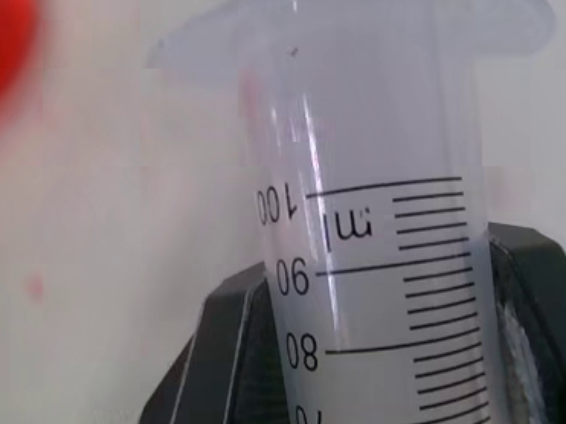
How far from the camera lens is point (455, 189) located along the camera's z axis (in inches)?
3.07

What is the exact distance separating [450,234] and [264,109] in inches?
1.19

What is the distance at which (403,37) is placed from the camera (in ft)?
0.256

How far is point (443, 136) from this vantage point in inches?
3.08

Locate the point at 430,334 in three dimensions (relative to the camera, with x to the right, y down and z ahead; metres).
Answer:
(0.019, 0.016, 0.075)

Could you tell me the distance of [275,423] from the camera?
0.076 m

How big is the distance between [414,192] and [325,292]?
0.056ft

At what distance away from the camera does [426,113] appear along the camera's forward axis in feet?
0.256

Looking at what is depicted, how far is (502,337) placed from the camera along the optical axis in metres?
0.080

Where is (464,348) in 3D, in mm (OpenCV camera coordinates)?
(24, 18, 76)

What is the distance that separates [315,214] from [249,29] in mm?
27

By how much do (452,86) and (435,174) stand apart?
0.042 feet

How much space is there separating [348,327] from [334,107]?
0.028 meters

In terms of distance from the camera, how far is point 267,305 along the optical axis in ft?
0.276

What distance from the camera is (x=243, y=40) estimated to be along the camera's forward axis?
0.084 metres

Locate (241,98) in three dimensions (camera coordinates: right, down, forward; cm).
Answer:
(-0.6, -1.6, 8.8)

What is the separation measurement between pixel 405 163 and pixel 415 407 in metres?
0.031

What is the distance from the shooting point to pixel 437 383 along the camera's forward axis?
7.5 cm
